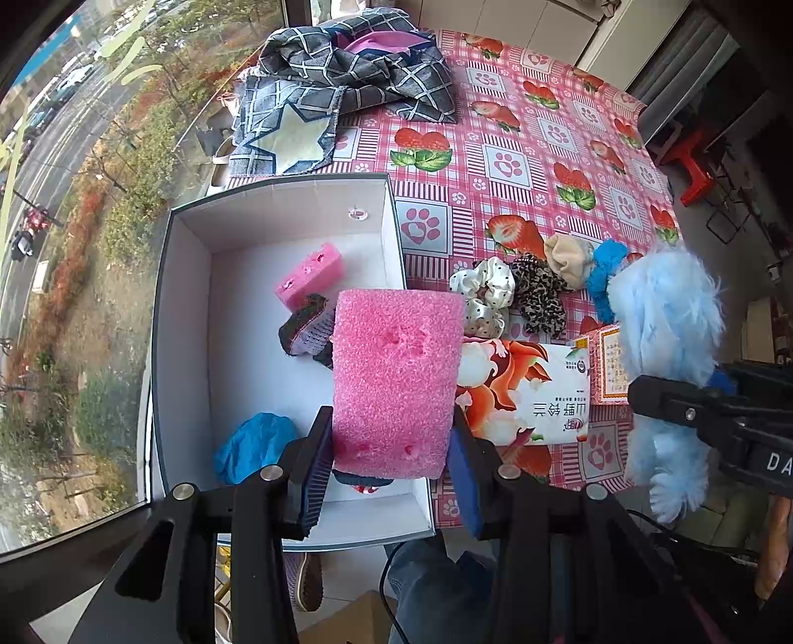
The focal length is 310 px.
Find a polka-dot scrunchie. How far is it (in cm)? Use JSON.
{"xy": [487, 295], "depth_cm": 28.0}
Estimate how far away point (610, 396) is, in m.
0.228
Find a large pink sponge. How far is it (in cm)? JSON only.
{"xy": [393, 382], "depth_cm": 10.2}
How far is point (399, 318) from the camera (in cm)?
10.1
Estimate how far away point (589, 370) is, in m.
0.250
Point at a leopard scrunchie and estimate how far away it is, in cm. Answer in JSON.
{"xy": [538, 296], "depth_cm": 30.3}
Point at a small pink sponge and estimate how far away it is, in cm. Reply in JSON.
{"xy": [310, 272], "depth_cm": 26.2}
